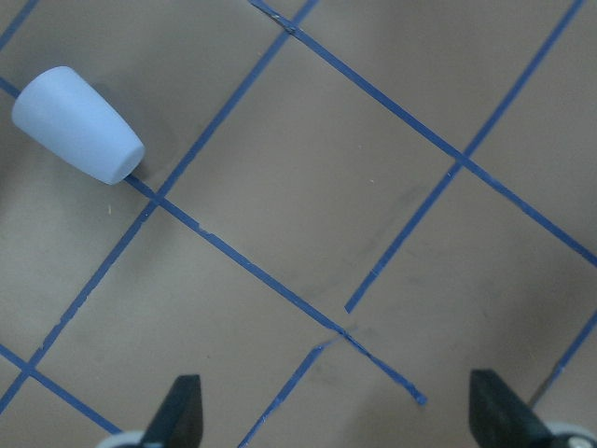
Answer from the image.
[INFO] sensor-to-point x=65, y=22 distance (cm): 47.0
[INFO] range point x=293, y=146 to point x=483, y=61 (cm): 23.2
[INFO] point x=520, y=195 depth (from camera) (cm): 48.7
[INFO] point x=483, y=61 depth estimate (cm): 48.1
